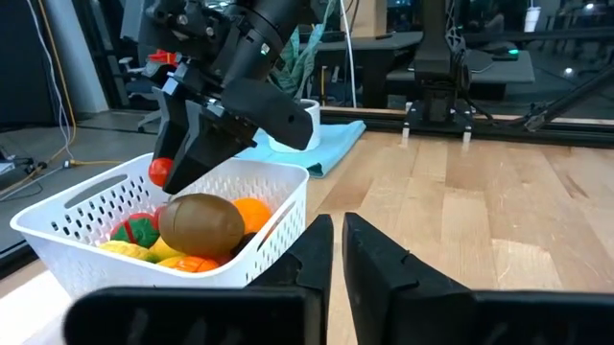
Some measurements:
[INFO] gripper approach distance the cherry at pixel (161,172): 14 cm
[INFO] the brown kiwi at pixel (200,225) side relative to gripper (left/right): left
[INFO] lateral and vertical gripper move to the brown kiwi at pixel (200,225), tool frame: 9 cm left, 5 cm down
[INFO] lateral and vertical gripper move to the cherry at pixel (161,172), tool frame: 13 cm left, 3 cm down
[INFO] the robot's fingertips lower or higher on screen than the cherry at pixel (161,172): lower
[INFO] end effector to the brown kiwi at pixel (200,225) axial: 10 cm
